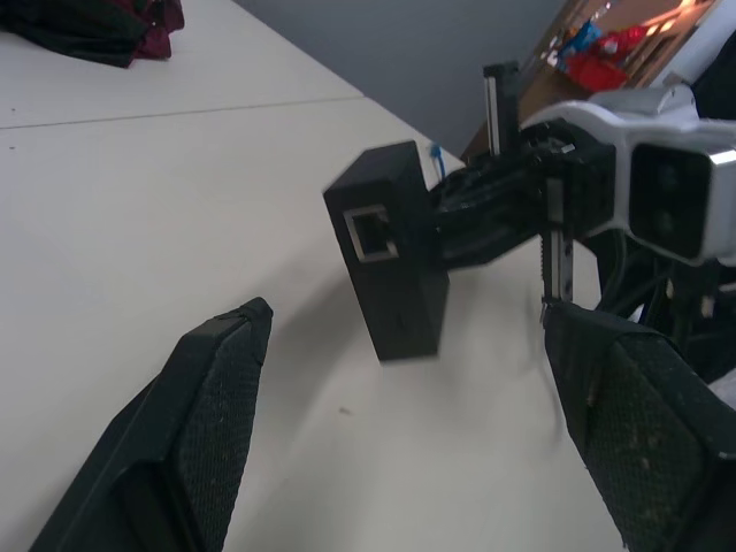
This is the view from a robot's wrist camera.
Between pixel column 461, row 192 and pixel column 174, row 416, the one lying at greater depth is pixel column 461, row 192.
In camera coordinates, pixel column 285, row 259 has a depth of 26.5 cm.
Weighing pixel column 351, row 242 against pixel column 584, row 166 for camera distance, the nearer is pixel column 351, row 242.
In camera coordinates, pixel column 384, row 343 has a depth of 15.1 cm.
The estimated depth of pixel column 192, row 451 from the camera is 6.2 cm.
